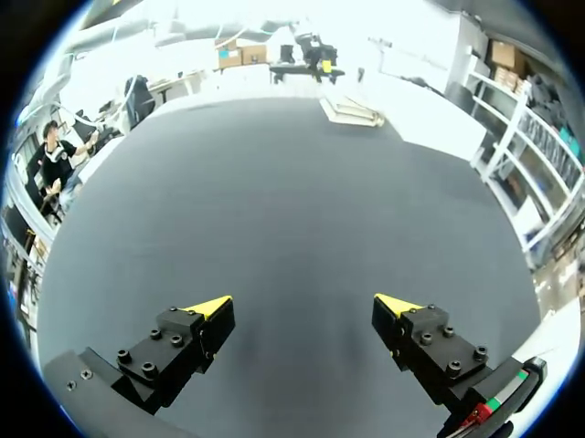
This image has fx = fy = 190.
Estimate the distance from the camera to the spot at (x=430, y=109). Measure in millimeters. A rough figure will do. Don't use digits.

Three hundred sixty-four millimetres

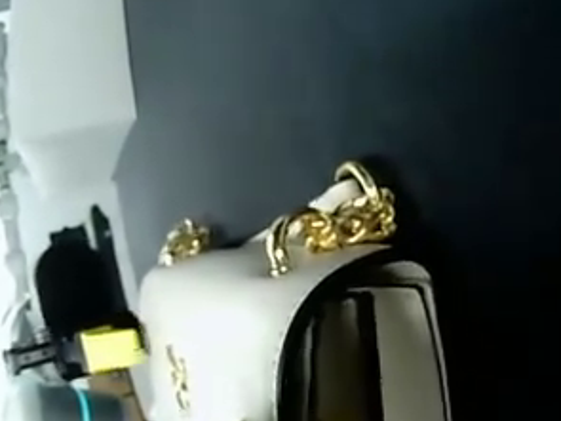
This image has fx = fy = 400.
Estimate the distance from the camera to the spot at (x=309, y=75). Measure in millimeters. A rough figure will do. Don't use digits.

One hundred forty-six millimetres

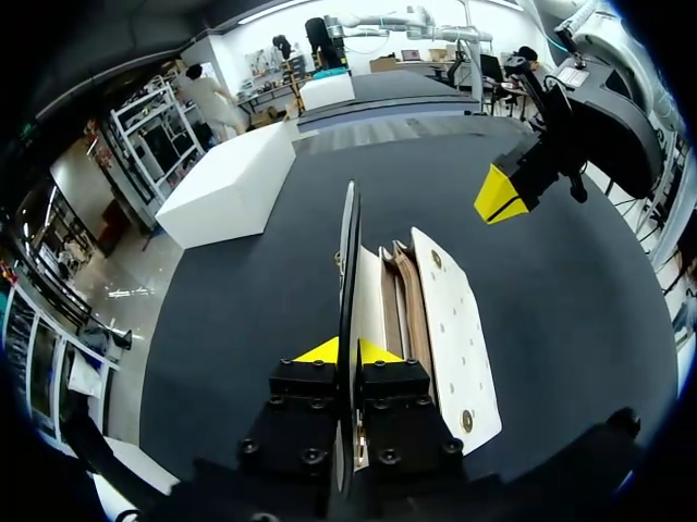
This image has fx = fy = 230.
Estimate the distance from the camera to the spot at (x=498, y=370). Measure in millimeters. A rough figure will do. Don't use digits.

Two hundred thirty-seven millimetres

